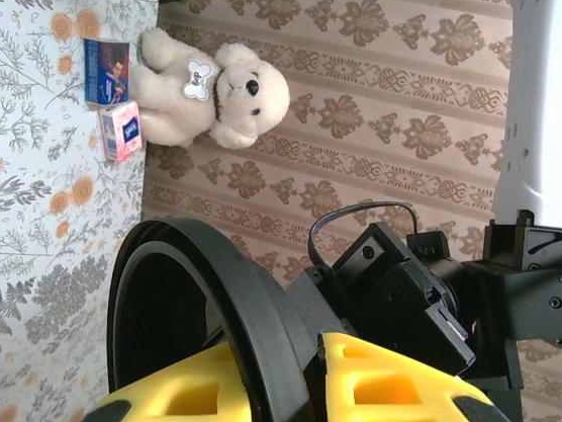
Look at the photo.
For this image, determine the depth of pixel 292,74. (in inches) approximately 24.4 in
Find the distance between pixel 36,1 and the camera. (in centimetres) approximately 38.3 cm
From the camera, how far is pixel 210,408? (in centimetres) approximately 6.9 cm
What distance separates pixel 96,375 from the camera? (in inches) approximately 27.0 in
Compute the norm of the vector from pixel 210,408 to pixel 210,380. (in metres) approximately 0.005 m
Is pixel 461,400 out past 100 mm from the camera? no
